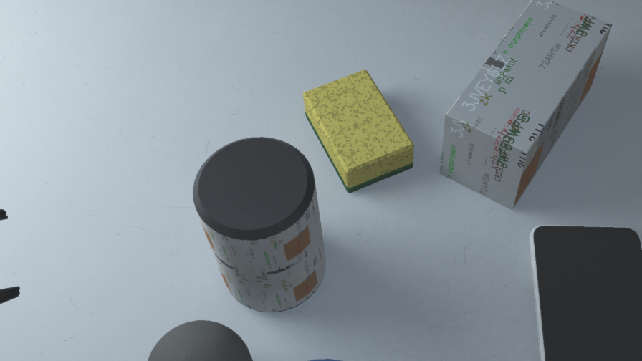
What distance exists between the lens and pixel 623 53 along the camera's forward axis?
63.7cm

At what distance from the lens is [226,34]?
0.682m

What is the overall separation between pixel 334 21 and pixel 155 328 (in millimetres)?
314

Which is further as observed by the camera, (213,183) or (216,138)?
(216,138)

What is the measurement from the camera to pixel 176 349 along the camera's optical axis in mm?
449

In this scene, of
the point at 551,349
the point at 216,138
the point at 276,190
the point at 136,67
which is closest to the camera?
the point at 276,190

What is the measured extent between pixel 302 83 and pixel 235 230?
9.20 inches

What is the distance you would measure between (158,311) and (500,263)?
0.242 m

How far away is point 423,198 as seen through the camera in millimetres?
572

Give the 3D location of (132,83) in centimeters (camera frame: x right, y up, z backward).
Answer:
(-16.2, 8.3, -65.7)

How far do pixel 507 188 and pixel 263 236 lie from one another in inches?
7.74

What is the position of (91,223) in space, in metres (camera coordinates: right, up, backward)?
(-0.174, -0.032, -0.581)

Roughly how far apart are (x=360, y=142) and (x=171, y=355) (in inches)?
8.36

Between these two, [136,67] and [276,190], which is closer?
[276,190]

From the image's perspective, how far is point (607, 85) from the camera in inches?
24.39

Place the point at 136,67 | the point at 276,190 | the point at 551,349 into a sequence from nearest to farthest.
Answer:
the point at 276,190, the point at 551,349, the point at 136,67

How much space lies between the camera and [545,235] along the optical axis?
53.9cm

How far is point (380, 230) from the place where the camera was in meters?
0.560

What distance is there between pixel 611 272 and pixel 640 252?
27 mm

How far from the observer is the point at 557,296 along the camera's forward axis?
1.681 feet

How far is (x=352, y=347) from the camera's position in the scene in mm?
511

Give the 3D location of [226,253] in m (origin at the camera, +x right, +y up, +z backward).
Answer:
(-0.057, -0.044, -0.464)

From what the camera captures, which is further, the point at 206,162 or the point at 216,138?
the point at 216,138
